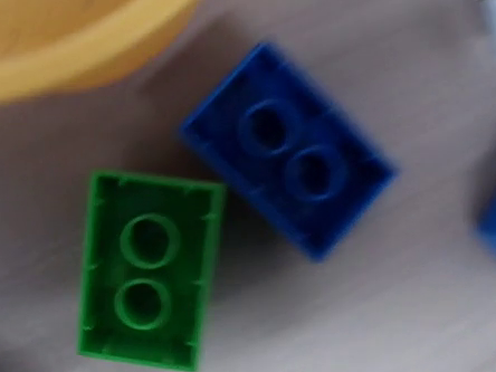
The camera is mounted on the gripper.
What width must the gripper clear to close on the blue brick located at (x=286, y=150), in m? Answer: 0.031 m.
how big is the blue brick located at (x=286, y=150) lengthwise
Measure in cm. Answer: 4.7 cm.
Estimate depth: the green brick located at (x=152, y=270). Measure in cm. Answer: 11.6 cm.
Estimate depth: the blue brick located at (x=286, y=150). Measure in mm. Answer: 114 mm.
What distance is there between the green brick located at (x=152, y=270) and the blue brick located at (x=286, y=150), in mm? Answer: 44 mm.
